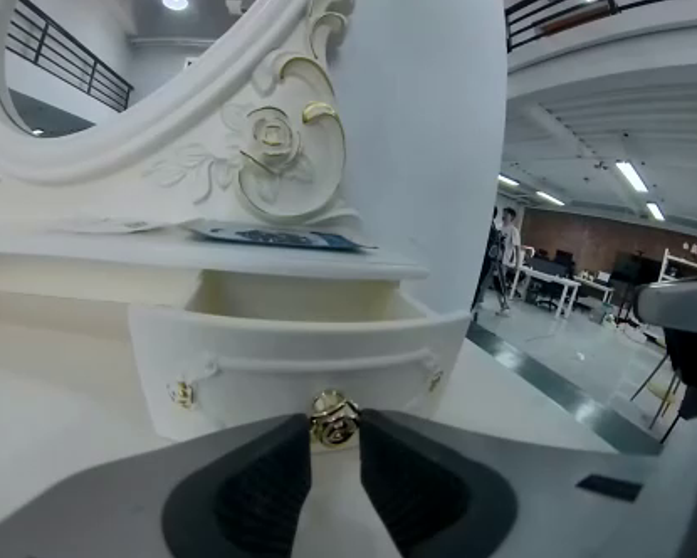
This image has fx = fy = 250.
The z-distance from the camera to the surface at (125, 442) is 10 centimeters.
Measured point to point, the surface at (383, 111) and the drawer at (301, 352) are 34 centimeters apart.
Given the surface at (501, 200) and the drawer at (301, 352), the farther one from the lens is the surface at (501, 200).
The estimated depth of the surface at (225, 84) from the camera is 20 centimeters.
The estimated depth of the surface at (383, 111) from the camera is 32 centimeters.
